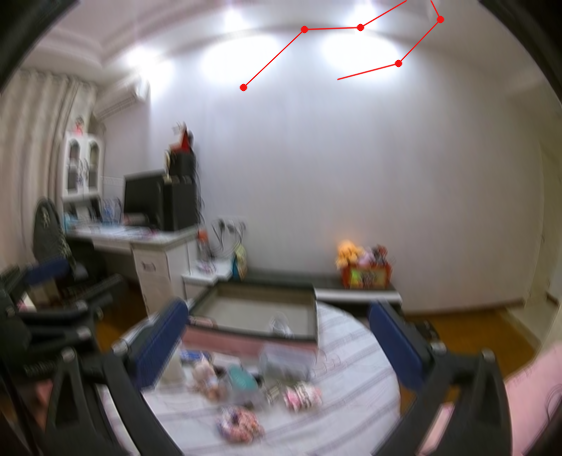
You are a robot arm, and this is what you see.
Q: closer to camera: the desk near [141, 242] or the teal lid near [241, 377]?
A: The teal lid
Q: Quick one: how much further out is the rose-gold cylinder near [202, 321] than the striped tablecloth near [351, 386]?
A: About 12 cm
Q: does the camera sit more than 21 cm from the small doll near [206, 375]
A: Yes
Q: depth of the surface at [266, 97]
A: About 136 cm
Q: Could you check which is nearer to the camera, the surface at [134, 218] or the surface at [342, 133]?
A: The surface at [342, 133]
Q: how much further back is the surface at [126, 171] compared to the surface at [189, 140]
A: About 29 cm
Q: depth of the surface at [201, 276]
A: About 137 cm
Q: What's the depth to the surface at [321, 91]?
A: About 129 cm
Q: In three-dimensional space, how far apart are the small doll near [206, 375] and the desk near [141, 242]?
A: About 117 cm
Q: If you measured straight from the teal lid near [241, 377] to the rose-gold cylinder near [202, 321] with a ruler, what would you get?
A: About 17 cm
